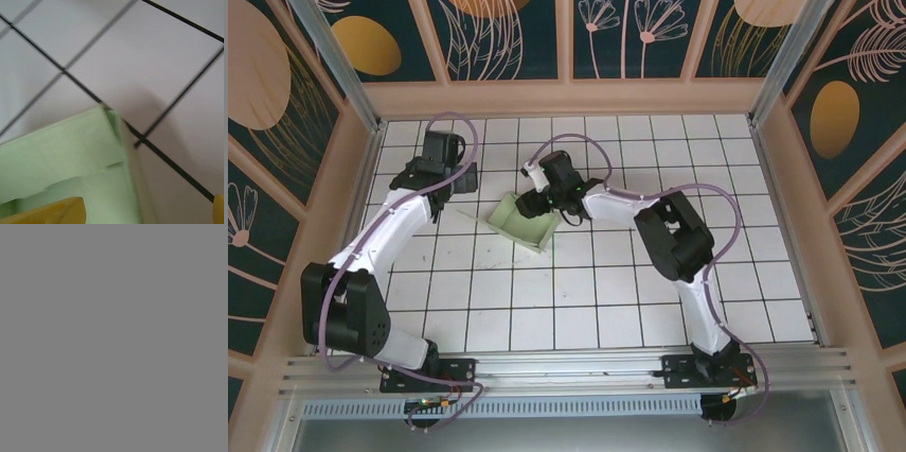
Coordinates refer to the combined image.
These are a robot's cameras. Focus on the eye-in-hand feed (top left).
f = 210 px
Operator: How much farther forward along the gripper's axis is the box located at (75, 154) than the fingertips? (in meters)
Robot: 0.043
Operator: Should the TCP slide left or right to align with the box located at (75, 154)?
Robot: left
